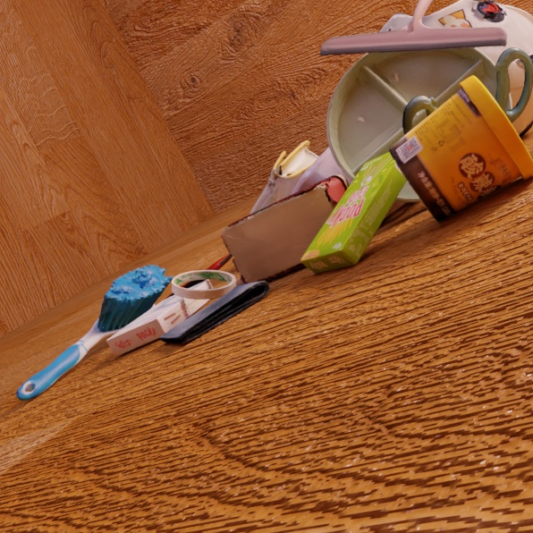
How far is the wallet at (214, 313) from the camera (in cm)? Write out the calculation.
Edge pixels: (165, 343), (266, 281)
Physical size ~ 13.6 cm
Apparent size = sqrt((266 - 165)**2 + (343 - 281)**2) = 119 px
Focal length ~ 820 px
Depth = focal length * physical size / apparent size = 820 * 13.6 / 119 = 93.7 cm
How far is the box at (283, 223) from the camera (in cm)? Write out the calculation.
Edge pixels: (223, 242), (345, 187)
Physical size ~ 16.5 cm
Apparent size = sqrt((345 - 223)**2 + (242 - 187)**2) = 134 px
Depth = focal length * physical size / apparent size = 820 * 16.5 / 134 = 101.0 cm
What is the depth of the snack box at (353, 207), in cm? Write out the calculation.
Edge pixels: (392, 156), (314, 273)
Physical size ~ 15.5 cm
Apparent size = sqrt((392 - 314)**2 + (273 - 156)**2) = 141 px
Depth = focal length * physical size / apparent size = 820 * 15.5 / 141 = 90.1 cm
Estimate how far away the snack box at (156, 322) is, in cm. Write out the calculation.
Edge pixels: (115, 356), (195, 300)
Physical size ~ 13.0 cm
Apparent size = sqrt((195 - 115)**2 + (356 - 300)**2) = 98 px
Depth = focal length * physical size / apparent size = 820 * 13.0 / 98 = 108.8 cm
